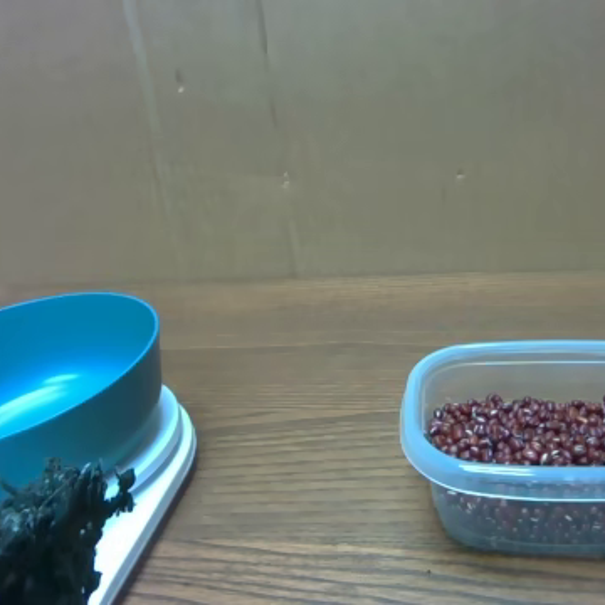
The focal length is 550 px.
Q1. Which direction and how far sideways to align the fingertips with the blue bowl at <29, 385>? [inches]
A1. left: 10 in

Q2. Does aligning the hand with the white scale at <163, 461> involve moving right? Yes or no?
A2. no

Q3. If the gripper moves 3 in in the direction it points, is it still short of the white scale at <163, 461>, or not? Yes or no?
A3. yes

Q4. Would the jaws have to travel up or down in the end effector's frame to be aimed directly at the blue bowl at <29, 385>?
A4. down

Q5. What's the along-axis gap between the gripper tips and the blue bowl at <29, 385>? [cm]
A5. 25 cm

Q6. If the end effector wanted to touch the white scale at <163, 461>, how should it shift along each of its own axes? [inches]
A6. left: 5 in, then down: 6 in, then forward: 7 in

